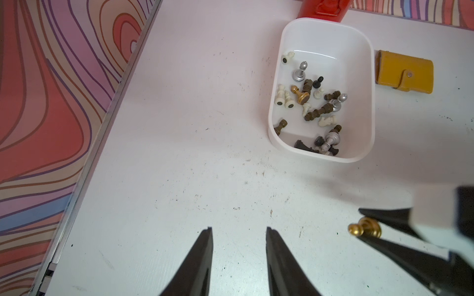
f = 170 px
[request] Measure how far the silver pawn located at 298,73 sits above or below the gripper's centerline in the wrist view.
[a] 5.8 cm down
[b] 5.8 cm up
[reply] [b]
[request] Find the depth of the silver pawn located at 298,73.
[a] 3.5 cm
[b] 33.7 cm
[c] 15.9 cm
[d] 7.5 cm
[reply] [b]
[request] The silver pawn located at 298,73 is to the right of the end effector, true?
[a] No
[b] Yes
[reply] [b]
